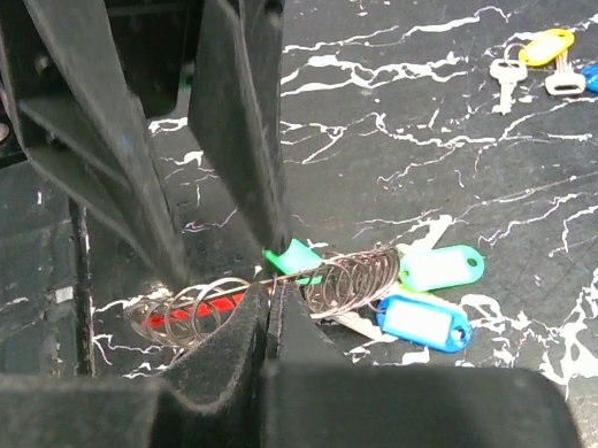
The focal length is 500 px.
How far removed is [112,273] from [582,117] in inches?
12.46

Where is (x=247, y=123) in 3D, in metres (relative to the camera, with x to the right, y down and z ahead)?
(-0.017, -0.032, 0.162)

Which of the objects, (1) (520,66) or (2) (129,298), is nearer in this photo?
(2) (129,298)

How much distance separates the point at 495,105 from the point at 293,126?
13.8 centimetres

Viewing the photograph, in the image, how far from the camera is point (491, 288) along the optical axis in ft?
0.886

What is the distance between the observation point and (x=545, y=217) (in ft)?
0.955

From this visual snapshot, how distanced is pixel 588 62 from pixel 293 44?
0.215 m

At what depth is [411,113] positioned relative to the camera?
0.343 meters

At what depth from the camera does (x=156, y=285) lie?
28.6cm

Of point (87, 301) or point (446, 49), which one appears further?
point (446, 49)

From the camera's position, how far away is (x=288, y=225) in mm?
171

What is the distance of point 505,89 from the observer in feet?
1.130

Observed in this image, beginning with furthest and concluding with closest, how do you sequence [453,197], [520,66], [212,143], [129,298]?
[520,66], [453,197], [129,298], [212,143]

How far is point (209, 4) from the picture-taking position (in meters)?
0.162

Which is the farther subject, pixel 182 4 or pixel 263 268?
pixel 263 268

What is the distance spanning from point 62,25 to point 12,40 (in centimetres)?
2.7

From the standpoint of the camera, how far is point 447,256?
0.917 ft

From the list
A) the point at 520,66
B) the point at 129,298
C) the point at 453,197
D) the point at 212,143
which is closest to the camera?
the point at 212,143

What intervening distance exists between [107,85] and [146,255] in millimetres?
55

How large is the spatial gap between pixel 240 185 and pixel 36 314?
0.178 m

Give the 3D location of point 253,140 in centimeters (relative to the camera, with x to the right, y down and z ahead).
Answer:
(-1.5, -2.7, 16.3)

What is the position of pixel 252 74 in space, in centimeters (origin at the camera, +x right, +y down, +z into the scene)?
(-1.5, -4.7, 15.9)

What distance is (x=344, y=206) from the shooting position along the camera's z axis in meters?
0.306
